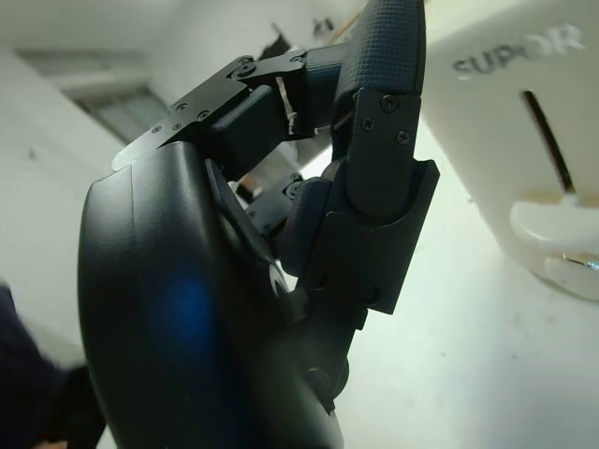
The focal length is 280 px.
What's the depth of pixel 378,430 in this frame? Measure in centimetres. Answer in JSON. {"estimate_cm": 19.2}
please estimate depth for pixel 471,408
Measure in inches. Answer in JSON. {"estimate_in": 6.4}
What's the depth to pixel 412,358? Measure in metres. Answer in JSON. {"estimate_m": 0.208}
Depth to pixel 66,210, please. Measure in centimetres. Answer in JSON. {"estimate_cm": 239.9}
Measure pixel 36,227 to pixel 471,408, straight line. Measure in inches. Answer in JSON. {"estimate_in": 113.7}
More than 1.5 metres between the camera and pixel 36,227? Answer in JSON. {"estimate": true}
